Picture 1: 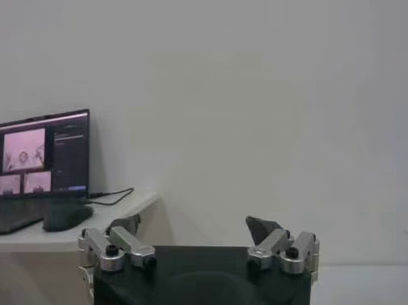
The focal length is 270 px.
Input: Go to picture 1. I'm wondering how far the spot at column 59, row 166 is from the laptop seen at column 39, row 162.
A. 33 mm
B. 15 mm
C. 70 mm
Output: C
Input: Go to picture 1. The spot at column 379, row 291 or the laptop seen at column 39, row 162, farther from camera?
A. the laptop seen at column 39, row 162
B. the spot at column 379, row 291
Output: A
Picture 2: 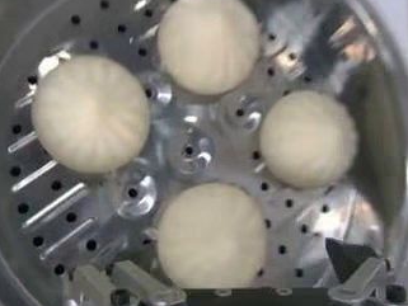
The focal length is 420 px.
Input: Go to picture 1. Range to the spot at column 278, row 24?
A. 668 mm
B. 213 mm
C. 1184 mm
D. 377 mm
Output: A
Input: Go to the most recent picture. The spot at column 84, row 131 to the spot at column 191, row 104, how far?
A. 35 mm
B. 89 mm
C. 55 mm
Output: B
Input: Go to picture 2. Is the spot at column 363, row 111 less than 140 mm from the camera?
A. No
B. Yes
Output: A
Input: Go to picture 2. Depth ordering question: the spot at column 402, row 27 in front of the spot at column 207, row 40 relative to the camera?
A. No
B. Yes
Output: A
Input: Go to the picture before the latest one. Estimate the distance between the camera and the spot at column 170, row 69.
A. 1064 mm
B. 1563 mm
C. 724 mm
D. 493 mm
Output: C
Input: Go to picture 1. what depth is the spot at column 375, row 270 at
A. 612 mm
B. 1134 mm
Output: A
